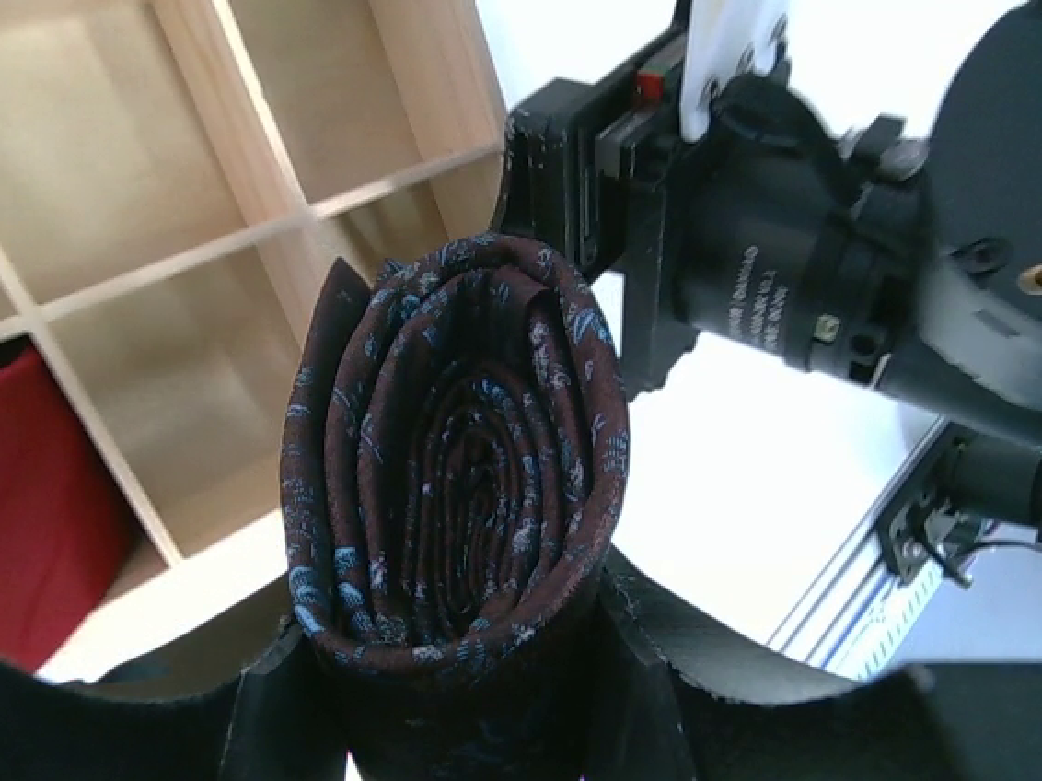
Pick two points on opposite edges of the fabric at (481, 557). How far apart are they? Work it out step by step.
Actual size ≈ 4.8 cm
Edge pixels: (286, 527), (599, 576)
Size in pixels = √((599 - 286)² + (576 - 527)²) = 317 px
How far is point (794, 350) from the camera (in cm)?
17.9
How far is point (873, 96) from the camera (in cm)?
42.9
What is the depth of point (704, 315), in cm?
18.9
